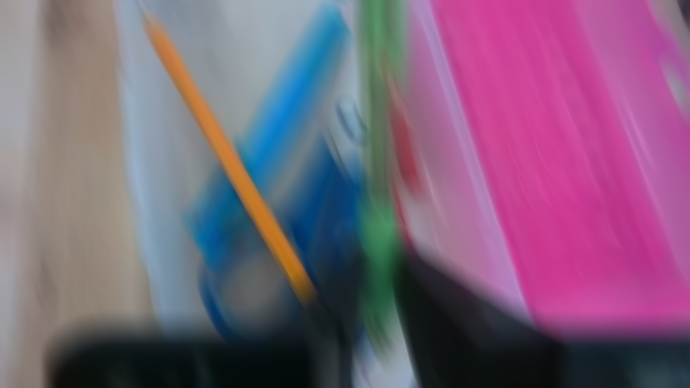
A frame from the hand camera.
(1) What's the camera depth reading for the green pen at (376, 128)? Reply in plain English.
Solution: The green pen at (376, 128) is at a depth of 3.8 in.
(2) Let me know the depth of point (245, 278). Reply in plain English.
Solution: The depth at point (245, 278) is 5.9 in.
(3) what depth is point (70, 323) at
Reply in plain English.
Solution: Seen from the camera, point (70, 323) lies at a depth of 5.5 in.
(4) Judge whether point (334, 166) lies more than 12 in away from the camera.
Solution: No
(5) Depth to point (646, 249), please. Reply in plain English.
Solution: From the lens, point (646, 249) is about 7.6 in away.
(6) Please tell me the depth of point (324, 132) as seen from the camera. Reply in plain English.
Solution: From the look of it, point (324, 132) is 6.8 in from the camera.
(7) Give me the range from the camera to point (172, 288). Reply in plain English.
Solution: Measured from the camera, point (172, 288) is 5.8 in away.
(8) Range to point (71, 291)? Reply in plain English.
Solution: From the look of it, point (71, 291) is 5.6 in from the camera.
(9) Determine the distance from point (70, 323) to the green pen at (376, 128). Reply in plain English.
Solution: The vector from point (70, 323) to the green pen at (376, 128) has a length of 5.7 in.
